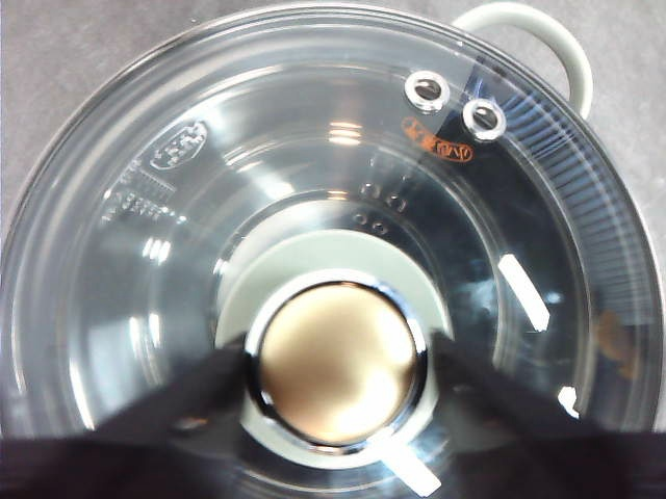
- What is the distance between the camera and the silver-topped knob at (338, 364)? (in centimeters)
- 11.0 centimeters
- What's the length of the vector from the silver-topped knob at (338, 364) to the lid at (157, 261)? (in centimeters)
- 9.4 centimeters
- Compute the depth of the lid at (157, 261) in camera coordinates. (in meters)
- 0.173 meters
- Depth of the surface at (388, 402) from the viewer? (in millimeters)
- 110 millimeters
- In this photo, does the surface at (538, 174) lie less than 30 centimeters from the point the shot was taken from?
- yes
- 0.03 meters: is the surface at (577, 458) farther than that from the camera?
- yes
